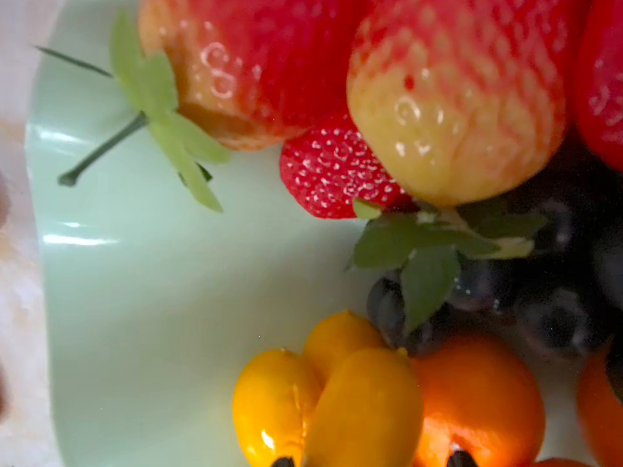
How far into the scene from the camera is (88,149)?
10.3 centimetres

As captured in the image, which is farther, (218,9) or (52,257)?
(52,257)

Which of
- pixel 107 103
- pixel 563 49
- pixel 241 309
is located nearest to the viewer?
pixel 563 49

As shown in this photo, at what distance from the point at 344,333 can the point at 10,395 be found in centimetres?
19.3

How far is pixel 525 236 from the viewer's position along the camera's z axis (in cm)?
6.9

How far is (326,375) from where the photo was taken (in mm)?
117

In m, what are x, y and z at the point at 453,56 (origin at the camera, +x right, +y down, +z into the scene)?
(0.022, -0.025, 0.064)

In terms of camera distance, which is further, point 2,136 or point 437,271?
point 2,136

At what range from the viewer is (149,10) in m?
0.079

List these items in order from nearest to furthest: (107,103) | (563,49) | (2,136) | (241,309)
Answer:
(563,49) < (107,103) < (241,309) < (2,136)

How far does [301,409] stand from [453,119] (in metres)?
0.077

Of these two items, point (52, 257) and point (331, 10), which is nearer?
point (331, 10)

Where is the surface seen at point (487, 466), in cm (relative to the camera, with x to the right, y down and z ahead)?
(4.4, 5.4, 10.3)

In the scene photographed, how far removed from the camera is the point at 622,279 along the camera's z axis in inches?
2.73

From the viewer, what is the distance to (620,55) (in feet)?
0.186

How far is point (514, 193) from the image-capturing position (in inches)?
3.13

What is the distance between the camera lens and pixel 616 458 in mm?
93

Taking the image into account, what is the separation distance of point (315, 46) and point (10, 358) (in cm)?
22.4

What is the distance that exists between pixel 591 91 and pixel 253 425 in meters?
0.103

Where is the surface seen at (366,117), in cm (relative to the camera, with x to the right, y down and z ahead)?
(1.0, -1.9, 7.5)

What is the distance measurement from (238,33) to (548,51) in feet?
0.166

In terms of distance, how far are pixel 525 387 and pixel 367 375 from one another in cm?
4.3

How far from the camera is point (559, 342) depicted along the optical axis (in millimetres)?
82
